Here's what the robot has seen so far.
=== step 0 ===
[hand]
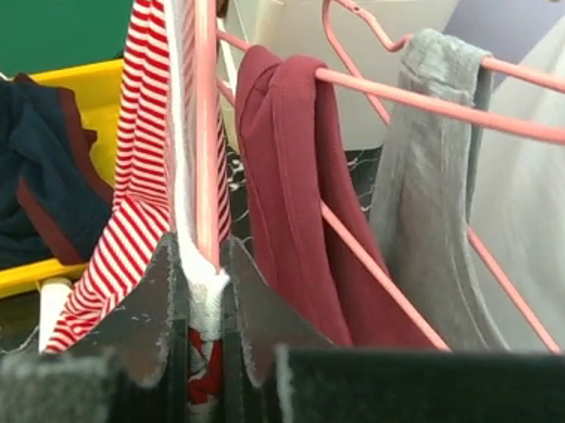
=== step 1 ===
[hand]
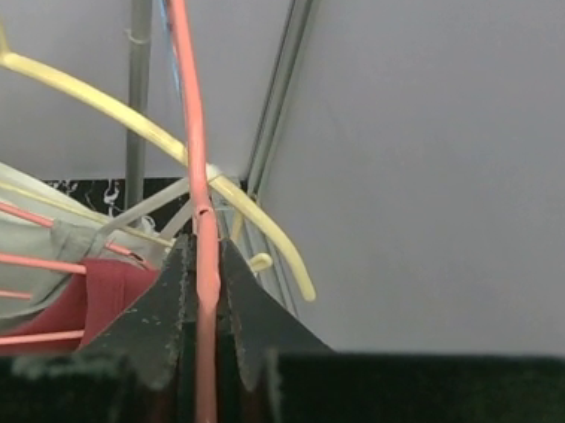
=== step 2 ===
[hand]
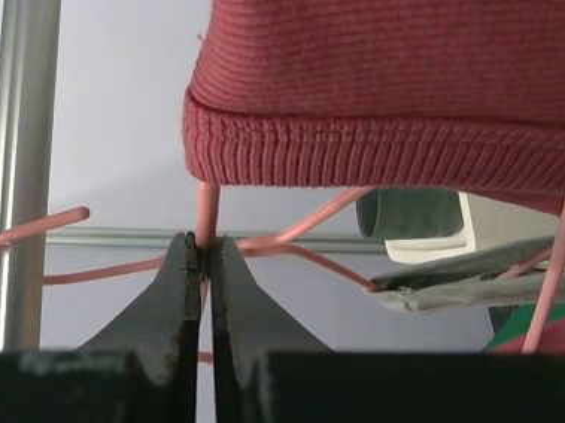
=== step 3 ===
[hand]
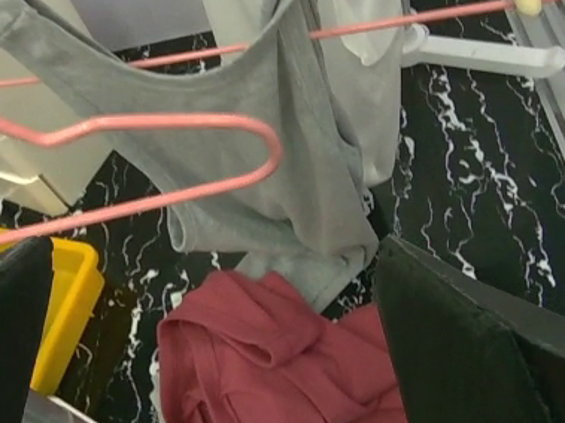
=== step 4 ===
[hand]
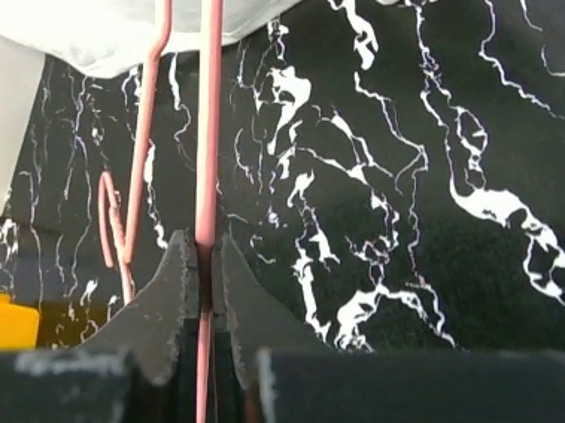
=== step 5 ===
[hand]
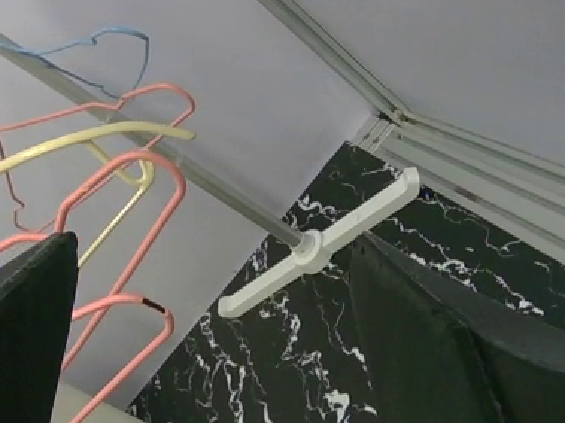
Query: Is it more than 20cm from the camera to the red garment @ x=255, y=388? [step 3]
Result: yes
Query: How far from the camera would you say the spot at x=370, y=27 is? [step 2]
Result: about 9.5cm
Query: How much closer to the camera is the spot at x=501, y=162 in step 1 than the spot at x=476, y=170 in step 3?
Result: 19.7cm
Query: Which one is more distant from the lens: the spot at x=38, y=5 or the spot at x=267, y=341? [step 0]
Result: the spot at x=38, y=5
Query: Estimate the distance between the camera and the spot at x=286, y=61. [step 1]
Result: about 81.6cm
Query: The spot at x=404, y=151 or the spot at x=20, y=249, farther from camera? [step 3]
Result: the spot at x=404, y=151
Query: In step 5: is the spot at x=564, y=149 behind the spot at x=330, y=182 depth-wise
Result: no
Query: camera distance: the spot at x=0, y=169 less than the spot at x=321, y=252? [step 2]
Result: yes
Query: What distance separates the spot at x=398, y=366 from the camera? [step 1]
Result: about 3.5cm
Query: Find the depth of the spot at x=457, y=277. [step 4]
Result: about 27.3cm
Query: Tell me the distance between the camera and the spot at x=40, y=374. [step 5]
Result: about 11.9cm
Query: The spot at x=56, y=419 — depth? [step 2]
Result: about 3.1cm
